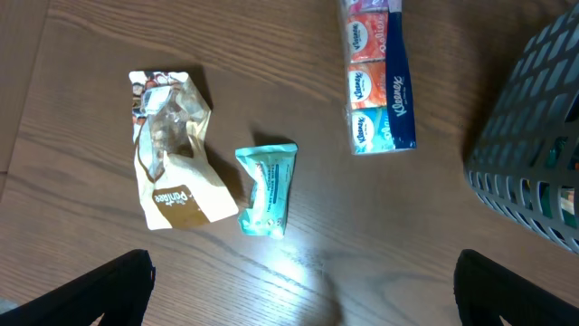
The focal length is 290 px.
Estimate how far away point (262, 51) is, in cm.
41.2
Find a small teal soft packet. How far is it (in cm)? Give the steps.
Position in the image: (266, 161)
Edge pixels: (266, 146), (266, 234)
Apparent span = 234 - 146 = 88 px
Physical span ~ 11.7 cm
Depth = focal length * physical span / apparent span = 290 * 11.7 / 88 = 38.6 cm
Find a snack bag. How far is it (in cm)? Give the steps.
Position in the image: (184, 193)
Edge pixels: (151, 71), (195, 226)
Apparent span = sqrt((195 - 151)**2 + (226 - 71)**2) = 161 px
Physical span ~ 22.6 cm
Depth = focal length * physical span / apparent span = 290 * 22.6 / 161 = 40.7 cm
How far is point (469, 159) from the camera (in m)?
0.374
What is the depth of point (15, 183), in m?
0.465
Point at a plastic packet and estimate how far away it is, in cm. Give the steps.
Position in the image: (378, 85)
Edge pixels: (347, 77), (409, 73)
Apparent span = sqrt((409 - 347)**2 + (77 - 73)**2) = 62 px
Physical span ~ 7.1 cm
Depth = focal length * physical span / apparent span = 290 * 7.1 / 62 = 33.2 cm
